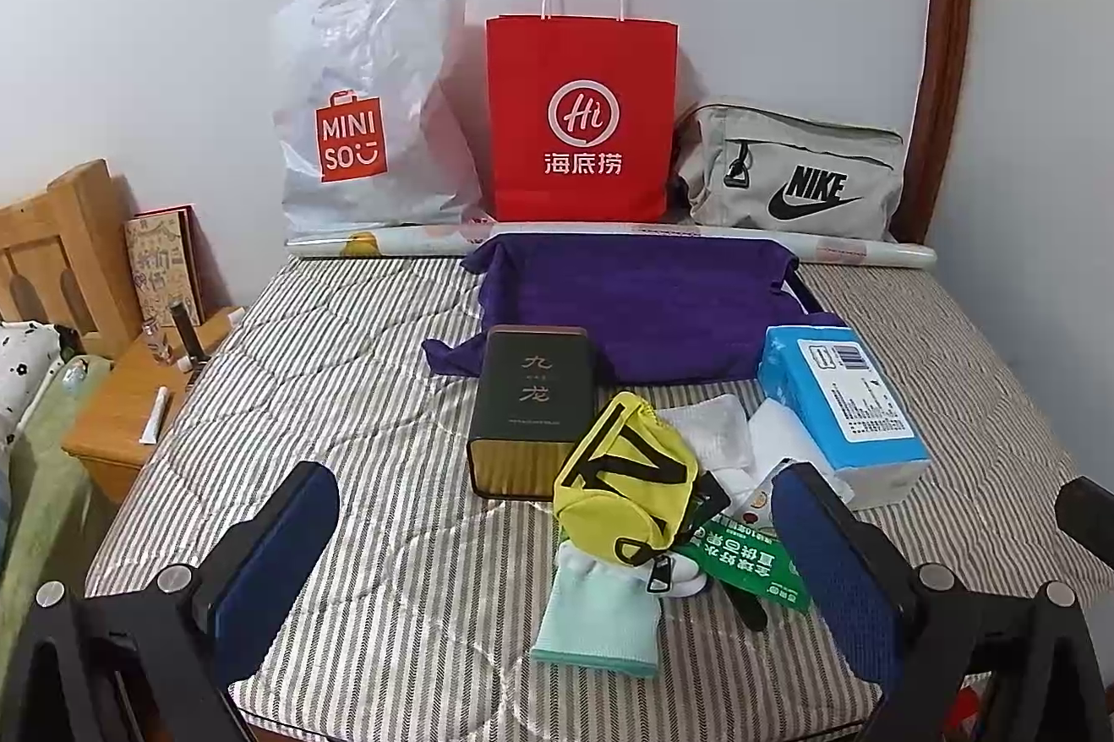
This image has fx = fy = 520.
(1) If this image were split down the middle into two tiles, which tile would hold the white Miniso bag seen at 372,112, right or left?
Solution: left
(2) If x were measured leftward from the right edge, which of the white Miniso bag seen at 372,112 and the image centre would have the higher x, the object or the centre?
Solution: the object
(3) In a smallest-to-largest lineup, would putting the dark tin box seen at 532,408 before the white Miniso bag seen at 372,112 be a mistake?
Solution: no
